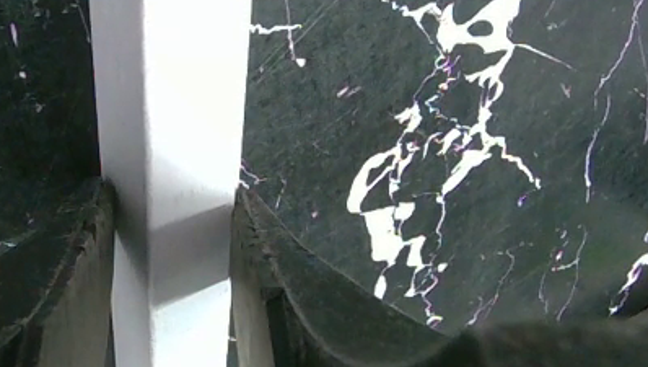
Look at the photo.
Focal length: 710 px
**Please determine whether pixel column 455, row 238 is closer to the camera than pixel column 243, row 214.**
no

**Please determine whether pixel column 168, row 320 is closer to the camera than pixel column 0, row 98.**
no

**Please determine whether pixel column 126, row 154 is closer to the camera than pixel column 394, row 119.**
yes

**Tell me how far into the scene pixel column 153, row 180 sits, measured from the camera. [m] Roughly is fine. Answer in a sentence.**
The depth of pixel column 153, row 180 is 0.12 m.

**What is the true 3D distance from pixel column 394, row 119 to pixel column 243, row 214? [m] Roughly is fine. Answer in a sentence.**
The direct distance between pixel column 394, row 119 and pixel column 243, row 214 works out to 0.08 m.

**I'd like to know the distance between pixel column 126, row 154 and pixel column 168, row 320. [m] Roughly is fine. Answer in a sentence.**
Measured point to point, pixel column 126, row 154 and pixel column 168, row 320 are 0.04 m apart.

